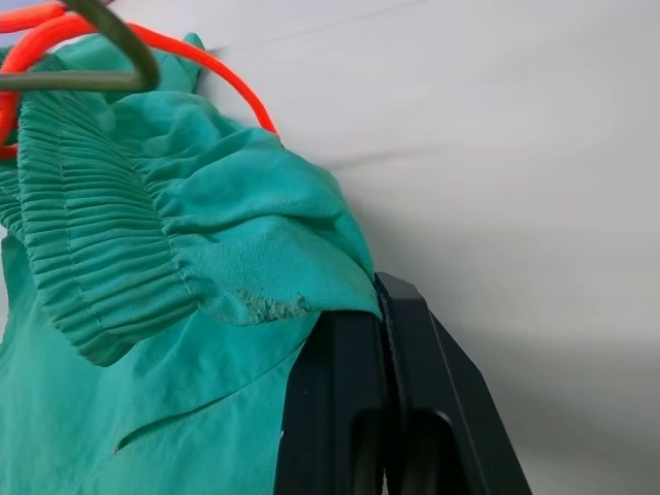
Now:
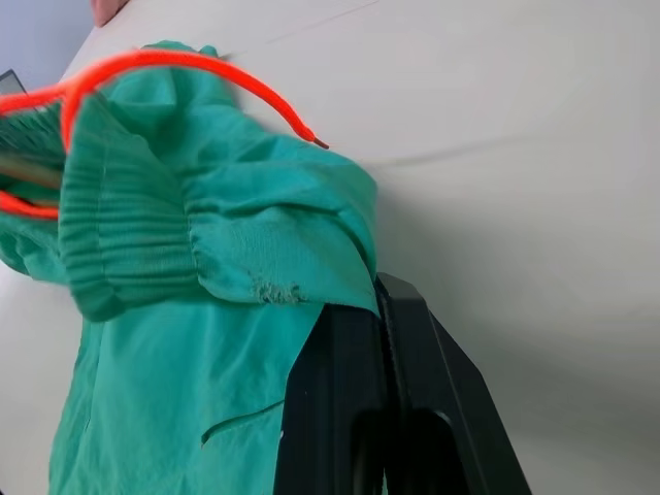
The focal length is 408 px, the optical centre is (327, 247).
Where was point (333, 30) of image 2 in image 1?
[354, 29]
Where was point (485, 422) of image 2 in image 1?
on the gripper
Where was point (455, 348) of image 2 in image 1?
on the gripper
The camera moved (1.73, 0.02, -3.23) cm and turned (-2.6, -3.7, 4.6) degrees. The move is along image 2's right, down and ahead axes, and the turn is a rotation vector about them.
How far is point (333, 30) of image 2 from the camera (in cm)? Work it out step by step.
Same point in image 1: (354, 29)
Lens distortion: small
Corrected for the turn = (354, 29) rotated by (2.6, 3.7, -4.6) degrees = (363, 1)
Disparity in x = 363 - 333 = 30 px
Pixels from centre = 363 - 327 = 36 px
Depth = (focal length * move right - pixels from centre * move ahead) / disparity = (408 * 1.73 - 36 * (-3.23)) / 30 = (705.84 - (-116.28)) / 30 = 822.12 / 30 = 27.4 cm
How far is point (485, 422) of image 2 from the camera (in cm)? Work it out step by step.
Same point in image 1: it moves with the camera, so can't triangulate
Depth ~ 5.9 cm
